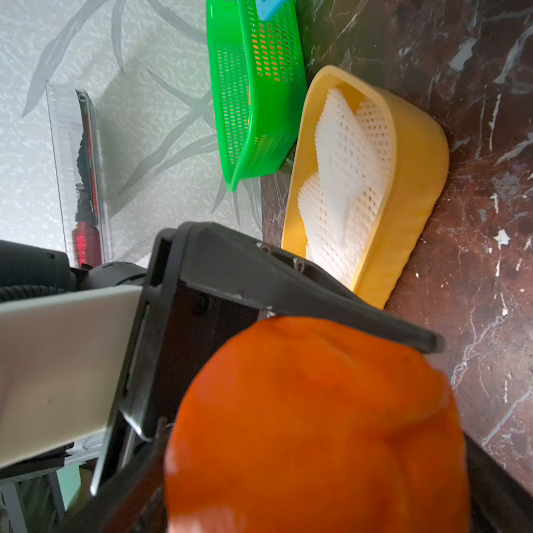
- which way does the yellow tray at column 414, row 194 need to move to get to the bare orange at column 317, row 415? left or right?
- left
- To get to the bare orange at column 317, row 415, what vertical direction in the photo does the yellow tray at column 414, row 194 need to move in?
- down
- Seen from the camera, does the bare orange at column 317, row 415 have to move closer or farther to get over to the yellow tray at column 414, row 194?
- farther
